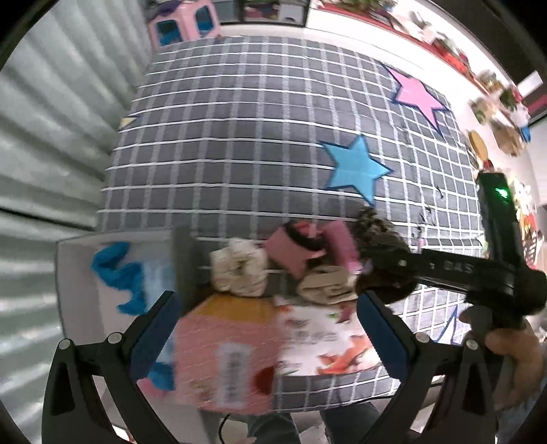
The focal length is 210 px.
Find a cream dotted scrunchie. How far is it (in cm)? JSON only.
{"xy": [239, 272], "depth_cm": 24.4}
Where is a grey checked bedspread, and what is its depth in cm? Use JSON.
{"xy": [239, 137], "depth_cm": 29.5}
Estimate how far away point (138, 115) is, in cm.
29.1
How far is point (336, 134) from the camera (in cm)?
30.4
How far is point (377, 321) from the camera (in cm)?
8.1
